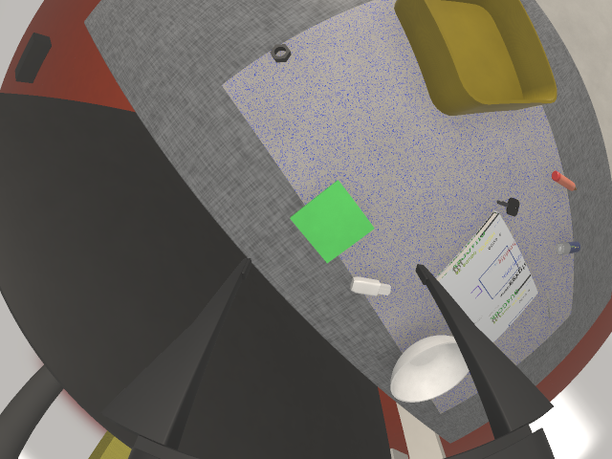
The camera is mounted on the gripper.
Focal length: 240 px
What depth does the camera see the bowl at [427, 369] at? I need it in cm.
30.4 centimeters

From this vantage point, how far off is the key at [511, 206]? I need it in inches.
9.3 inches

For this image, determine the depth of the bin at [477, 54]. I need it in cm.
19.0 centimeters

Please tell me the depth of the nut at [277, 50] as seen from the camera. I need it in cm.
21.1 centimeters

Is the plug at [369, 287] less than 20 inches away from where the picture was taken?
yep

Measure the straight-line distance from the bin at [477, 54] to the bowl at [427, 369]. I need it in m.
0.463 meters

